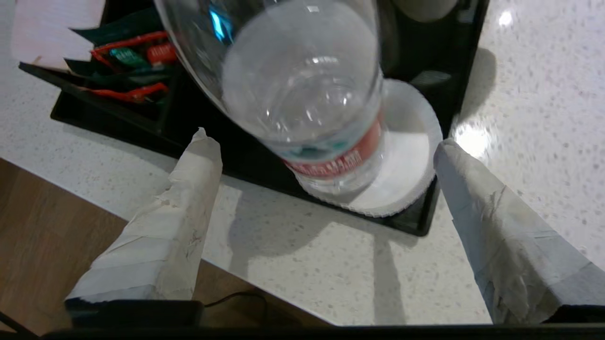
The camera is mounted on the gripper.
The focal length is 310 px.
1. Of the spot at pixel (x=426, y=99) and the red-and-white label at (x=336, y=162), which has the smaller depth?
The red-and-white label at (x=336, y=162)
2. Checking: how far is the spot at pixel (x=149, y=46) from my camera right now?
Roughly 20.2 cm
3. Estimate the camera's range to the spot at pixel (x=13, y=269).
Roughly 136.4 cm
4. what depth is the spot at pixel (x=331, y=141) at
Roughly 11.6 cm
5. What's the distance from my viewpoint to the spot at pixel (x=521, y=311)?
Roughly 7.0 cm
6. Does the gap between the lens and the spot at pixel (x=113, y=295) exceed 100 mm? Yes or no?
No
